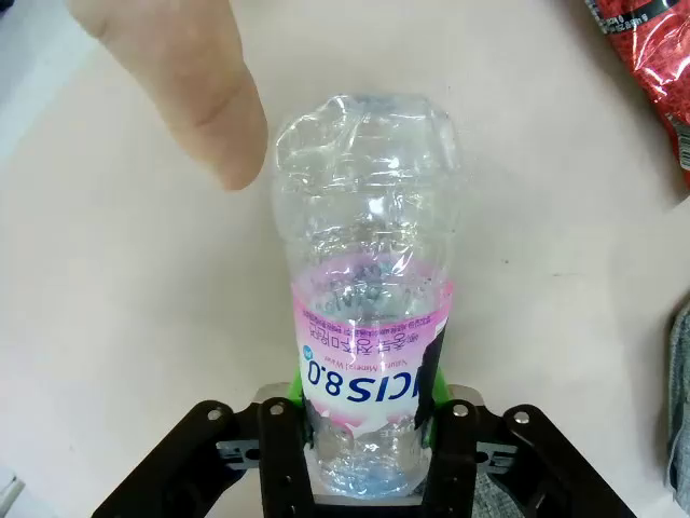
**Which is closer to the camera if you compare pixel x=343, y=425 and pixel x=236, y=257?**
pixel x=343, y=425

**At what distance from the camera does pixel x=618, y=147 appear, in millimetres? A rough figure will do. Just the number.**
132

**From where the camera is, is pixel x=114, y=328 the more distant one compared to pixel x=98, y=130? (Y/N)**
Y

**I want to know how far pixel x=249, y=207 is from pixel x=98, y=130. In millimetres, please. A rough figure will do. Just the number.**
74

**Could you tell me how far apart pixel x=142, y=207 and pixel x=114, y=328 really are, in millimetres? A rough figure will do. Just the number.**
62

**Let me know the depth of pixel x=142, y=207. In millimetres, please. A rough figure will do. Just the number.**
141

